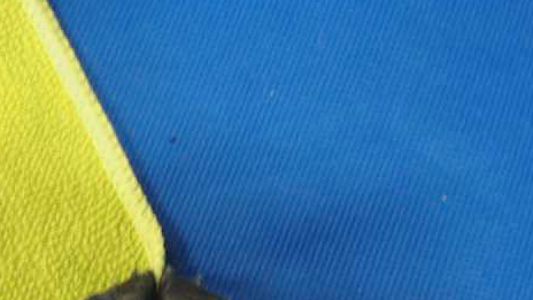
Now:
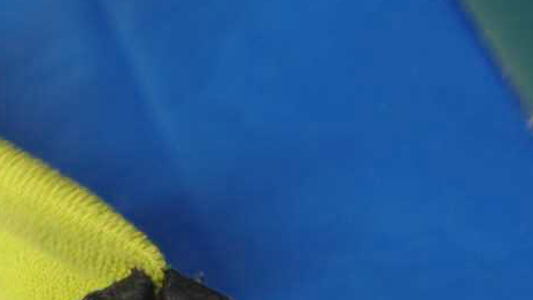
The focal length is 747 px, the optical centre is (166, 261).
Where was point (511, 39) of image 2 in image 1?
out of view
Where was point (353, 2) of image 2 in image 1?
out of view
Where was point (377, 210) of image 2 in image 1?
[309, 101]
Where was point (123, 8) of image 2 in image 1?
out of view
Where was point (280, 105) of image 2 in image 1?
out of view
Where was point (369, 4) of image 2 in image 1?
out of view
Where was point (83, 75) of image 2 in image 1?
out of view
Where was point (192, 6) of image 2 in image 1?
out of view
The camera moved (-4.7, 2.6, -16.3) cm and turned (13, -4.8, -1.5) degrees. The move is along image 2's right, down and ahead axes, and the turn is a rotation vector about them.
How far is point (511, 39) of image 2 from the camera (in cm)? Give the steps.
In image 1: out of view, so can't triangulate
Depth by eye ≈ 36.9 cm
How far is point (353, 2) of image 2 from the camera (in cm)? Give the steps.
In image 1: out of view, so can't triangulate
Depth by eye ≈ 37.9 cm
